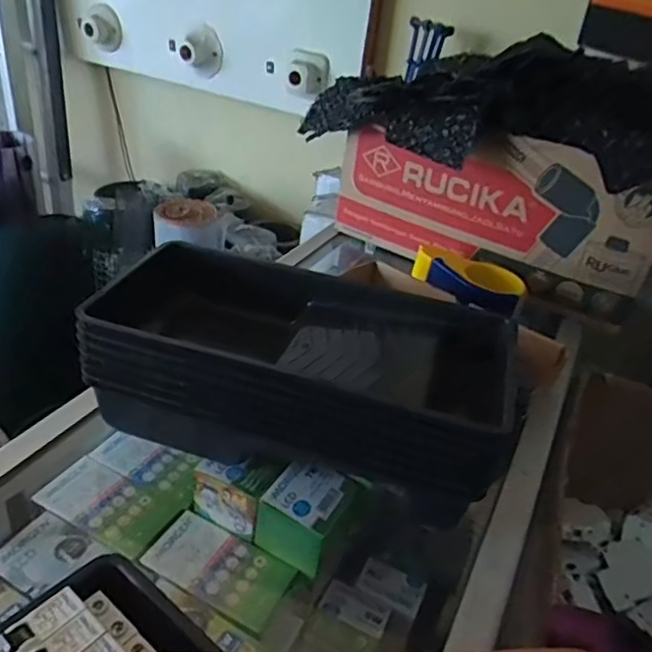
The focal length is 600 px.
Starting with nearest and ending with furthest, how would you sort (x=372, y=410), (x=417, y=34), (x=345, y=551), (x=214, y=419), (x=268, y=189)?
1. (x=372, y=410)
2. (x=214, y=419)
3. (x=345, y=551)
4. (x=417, y=34)
5. (x=268, y=189)

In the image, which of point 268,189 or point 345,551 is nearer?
point 345,551

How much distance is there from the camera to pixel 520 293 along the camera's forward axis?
2.402 ft

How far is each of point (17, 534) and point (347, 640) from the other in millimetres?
290

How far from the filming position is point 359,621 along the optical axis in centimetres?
53.0

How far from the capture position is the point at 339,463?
45.4 cm

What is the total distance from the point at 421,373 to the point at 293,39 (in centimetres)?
100.2

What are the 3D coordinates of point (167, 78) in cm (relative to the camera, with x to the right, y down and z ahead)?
(-38.4, -60.0, 144.3)

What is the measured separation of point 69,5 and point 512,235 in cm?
133.1

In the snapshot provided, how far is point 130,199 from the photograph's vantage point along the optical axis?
1.259 meters

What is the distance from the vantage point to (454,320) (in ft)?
1.650

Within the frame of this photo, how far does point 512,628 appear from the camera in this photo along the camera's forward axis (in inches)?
16.72

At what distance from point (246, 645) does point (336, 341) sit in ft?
0.772

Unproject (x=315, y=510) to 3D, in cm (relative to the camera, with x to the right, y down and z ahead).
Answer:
(-0.8, 14.6, 47.5)

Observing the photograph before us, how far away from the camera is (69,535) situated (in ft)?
1.631

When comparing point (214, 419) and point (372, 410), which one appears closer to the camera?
point (372, 410)

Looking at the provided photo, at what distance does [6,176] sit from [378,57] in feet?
2.784

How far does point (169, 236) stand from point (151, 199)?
0.232 meters

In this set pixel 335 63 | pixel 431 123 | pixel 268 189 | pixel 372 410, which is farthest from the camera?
pixel 268 189

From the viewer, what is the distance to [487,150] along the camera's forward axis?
0.728 m

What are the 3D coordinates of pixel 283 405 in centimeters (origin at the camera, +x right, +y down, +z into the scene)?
(-3.0, 5.6, 42.3)

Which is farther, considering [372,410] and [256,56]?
[256,56]

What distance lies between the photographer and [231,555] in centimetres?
49.9
